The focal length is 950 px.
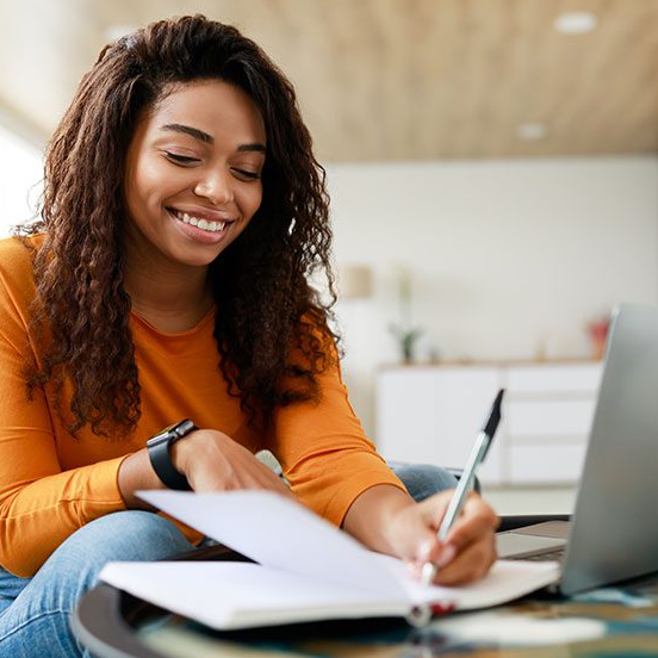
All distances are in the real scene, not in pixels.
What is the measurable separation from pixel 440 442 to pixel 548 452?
0.76 m

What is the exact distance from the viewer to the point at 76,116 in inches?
53.0

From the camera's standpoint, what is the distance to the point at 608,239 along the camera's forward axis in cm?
735

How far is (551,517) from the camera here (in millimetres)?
1229

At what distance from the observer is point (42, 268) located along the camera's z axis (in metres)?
1.25

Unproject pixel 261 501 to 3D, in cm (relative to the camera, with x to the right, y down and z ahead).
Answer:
(-5, 12, 64)

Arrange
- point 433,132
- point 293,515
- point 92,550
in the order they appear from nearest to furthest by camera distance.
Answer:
point 293,515, point 92,550, point 433,132

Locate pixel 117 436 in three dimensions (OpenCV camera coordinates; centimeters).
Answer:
(-27, 14, 123)

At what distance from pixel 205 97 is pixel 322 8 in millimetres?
3157

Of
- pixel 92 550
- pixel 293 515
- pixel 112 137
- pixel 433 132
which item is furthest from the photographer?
pixel 433 132

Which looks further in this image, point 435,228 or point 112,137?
point 435,228

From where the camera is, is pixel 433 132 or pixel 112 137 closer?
pixel 112 137

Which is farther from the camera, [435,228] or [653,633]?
[435,228]

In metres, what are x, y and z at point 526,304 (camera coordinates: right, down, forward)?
(1.54, -0.19, 7.38)

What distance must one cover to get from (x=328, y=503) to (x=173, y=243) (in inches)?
16.6

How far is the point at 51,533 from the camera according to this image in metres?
1.02

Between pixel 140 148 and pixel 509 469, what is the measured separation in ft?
18.7

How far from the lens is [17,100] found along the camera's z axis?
5.65 meters

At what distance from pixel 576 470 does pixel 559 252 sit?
1.80m

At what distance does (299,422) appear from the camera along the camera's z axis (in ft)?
4.27

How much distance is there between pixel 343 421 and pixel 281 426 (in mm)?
90

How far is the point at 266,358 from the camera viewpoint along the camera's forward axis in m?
1.33

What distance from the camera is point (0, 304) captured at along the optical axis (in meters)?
1.19
